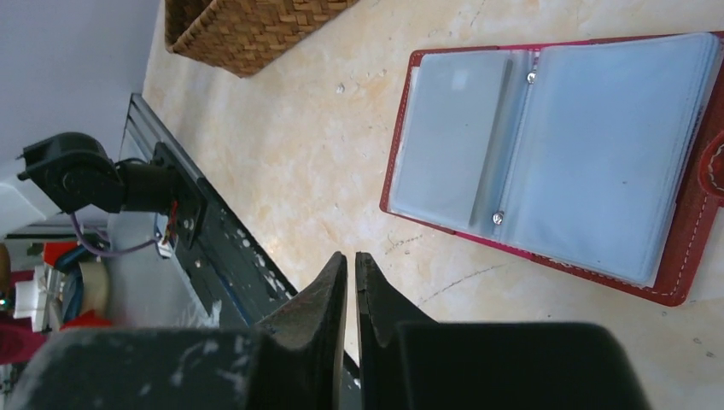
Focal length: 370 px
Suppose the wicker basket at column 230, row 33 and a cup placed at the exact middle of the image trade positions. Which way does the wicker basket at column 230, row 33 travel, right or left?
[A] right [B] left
[A] right

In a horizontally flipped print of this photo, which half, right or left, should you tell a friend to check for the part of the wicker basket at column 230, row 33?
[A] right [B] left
[A] right

